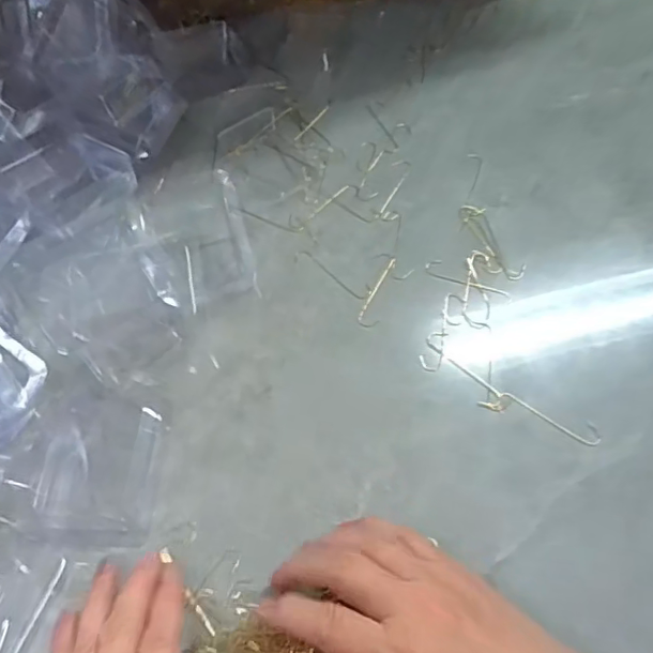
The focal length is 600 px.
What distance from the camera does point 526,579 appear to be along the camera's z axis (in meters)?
0.319

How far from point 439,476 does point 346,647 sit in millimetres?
116

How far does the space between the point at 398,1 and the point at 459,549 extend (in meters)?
0.522

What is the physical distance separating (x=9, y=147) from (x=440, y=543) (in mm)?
383

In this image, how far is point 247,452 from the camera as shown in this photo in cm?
36.6

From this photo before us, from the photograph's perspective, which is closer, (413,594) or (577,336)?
(413,594)

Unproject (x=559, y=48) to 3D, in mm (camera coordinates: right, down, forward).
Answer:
(215, -257, 553)

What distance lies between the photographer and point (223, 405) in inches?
15.12

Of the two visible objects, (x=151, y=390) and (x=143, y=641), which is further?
(x=151, y=390)

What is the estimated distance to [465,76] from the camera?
540 millimetres

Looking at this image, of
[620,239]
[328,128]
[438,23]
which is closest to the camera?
[620,239]

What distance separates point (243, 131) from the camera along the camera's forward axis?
49.4 cm

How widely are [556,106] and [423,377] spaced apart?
0.963 ft

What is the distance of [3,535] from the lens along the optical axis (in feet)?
1.122

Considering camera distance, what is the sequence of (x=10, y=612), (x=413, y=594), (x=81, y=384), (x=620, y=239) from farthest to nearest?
(x=620, y=239)
(x=81, y=384)
(x=10, y=612)
(x=413, y=594)

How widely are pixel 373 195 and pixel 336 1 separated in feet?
0.851

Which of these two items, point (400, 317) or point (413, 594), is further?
point (400, 317)

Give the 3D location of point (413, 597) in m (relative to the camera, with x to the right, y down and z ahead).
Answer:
(0.040, 0.125, 0.276)

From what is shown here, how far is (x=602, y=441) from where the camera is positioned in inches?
14.08

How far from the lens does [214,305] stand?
0.420 meters

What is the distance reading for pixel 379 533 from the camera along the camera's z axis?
307 mm

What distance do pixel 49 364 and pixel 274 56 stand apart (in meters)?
0.346

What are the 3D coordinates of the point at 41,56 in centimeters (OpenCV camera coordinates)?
(-22.6, -21.4, 47.4)
